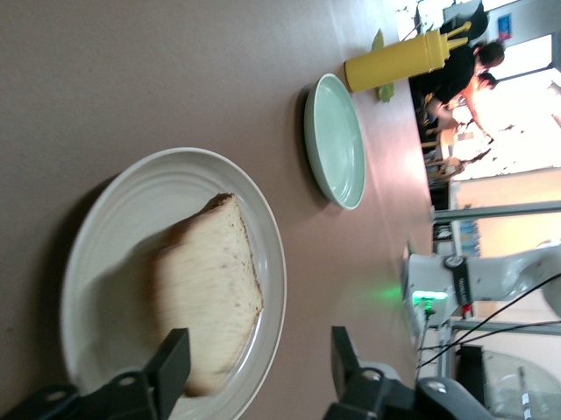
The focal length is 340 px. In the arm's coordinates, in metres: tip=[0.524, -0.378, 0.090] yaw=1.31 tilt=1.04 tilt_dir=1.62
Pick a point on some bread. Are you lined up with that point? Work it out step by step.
Bread: at (205, 288)
Going straight down, the gripper lands at: (192, 334)
Error right in the image ≈ 0.009 m
Error up in the image ≈ 0.025 m
Image right, in the arm's axes = (cos(yaw), sin(yaw)) = (cos(1.31), sin(1.31)) = (0.258, 0.966)
Image up, in the arm's axes = (-sin(yaw), cos(yaw)) = (-0.966, 0.258)
Move = error right × image right + error up × image up = 0.009 × (0.258, 0.966) + 0.025 × (-0.966, 0.258) = (-0.022, 0.015) m
Target = tip + move = (0.524, -0.378) + (-0.022, 0.015) = (0.502, -0.363) m
Distance to move = √((-0.022)² + 0.015²) = 0.027 m
Lined up (within 0.02 m)? 0.027 ≥ 0.02, so no
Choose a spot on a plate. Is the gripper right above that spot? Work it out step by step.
Plate: at (331, 129)
Going straight down, the gripper lands at: (192, 334)
Error right in the image ≈ 0.324 m
Error up in the image ≈ 0.255 m
Image right, in the arm's axes = (cos(yaw), sin(yaw)) = (cos(1.31), sin(1.31)) = (0.258, 0.966)
Image up, in the arm's axes = (-sin(yaw), cos(yaw)) = (-0.966, 0.258)
Move = error right × image right + error up × image up = 0.324 × (0.258, 0.966) + 0.255 × (-0.966, 0.258) = (-0.163, 0.379) m
Target = tip + move = (0.524, -0.378) + (-0.163, 0.379) = (0.361, 0.001) m
Distance to move = √((-0.163)² + 0.379²) = 0.413 m
Lined up (within 0.02 m)? 0.413 ≥ 0.02, so no
